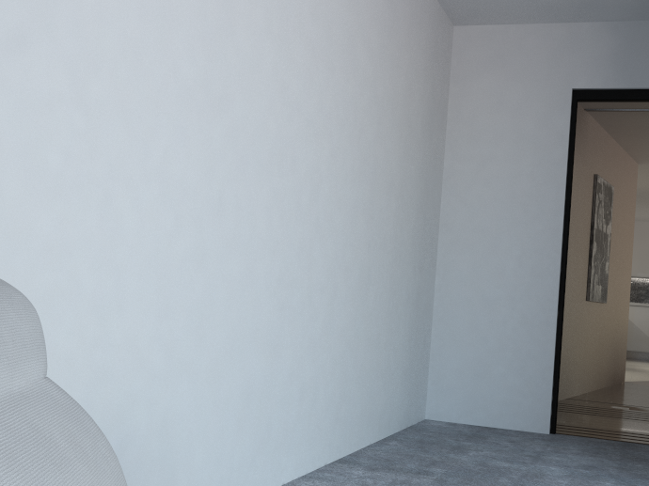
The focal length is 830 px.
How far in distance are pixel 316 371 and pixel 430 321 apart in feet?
6.09

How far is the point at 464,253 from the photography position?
5117 millimetres

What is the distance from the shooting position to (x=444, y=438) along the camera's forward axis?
443 cm

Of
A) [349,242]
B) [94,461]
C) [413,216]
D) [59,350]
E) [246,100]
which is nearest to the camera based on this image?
[94,461]

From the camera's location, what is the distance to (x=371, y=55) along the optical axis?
3.81 m

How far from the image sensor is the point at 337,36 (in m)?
3.41

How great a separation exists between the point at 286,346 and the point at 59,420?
1928 millimetres

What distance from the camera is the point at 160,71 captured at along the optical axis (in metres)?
2.24

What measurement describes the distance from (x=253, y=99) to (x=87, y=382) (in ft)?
3.73

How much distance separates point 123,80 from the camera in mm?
2095

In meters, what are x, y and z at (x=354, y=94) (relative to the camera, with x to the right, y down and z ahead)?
(0.13, -0.65, 3.63)

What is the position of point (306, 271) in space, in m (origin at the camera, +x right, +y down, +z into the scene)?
(-0.07, 0.11, 3.23)

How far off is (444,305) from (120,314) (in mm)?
3267

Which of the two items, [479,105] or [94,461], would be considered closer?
[94,461]

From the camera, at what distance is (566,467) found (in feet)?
12.5

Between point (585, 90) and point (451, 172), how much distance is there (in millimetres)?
952

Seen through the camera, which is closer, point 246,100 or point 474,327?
point 246,100

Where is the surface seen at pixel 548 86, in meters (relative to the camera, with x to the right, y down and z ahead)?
(1.38, -0.96, 5.01)

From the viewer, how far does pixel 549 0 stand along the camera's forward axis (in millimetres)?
4679

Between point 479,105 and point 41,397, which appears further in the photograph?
point 479,105

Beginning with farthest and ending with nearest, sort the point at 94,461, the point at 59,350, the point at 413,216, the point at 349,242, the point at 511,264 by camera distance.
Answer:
the point at 511,264 → the point at 413,216 → the point at 349,242 → the point at 59,350 → the point at 94,461

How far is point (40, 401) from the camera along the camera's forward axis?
118 centimetres

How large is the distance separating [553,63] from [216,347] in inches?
130
